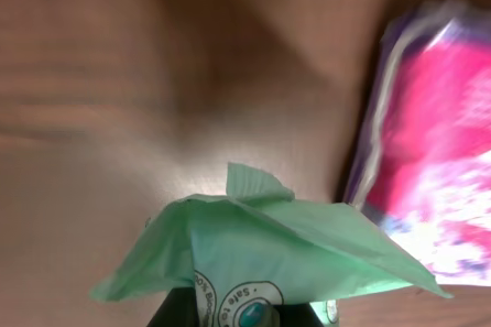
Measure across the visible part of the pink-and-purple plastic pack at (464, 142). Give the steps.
Physical span ≈ 14.0 cm
Endpoints: (459, 282), (469, 7)
Span in pixels = sqrt((469 - 459)^2 + (282 - 7)^2) = 275 px
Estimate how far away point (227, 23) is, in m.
0.173
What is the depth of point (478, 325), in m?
0.275
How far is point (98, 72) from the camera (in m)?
0.177
